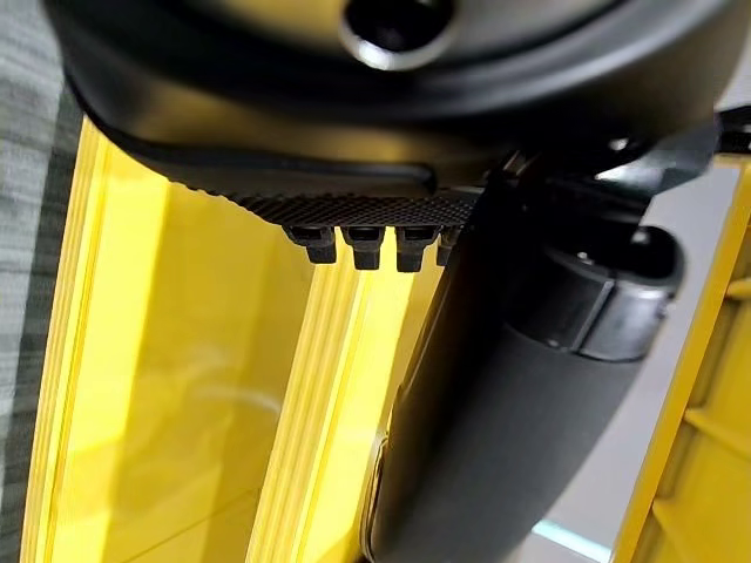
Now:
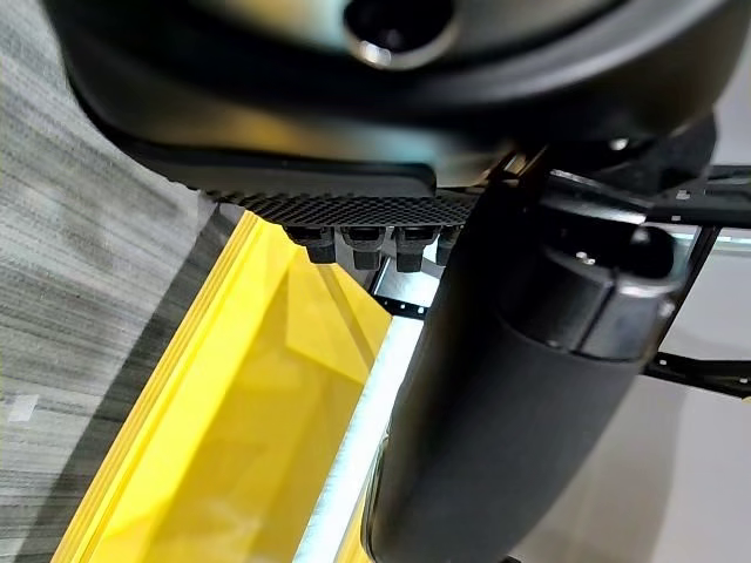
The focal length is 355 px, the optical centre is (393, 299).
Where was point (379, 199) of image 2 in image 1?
on the gripper
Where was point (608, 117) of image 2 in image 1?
on the gripper
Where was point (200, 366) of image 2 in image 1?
[122, 192]
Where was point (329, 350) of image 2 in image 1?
hidden
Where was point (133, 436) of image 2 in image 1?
[73, 273]
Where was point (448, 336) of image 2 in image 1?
on the gripper
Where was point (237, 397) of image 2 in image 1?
[181, 229]
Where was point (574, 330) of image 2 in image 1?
on the gripper
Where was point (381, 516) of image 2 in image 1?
on the gripper
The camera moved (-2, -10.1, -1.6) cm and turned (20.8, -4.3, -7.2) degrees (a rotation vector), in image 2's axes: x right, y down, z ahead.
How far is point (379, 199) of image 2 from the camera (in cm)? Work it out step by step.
Same point in image 1: it moves with the camera, so can't triangulate
Depth: about 8.7 cm
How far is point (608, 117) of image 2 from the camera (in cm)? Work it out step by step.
Same point in image 1: it moves with the camera, so can't triangulate
Depth: about 4.7 cm
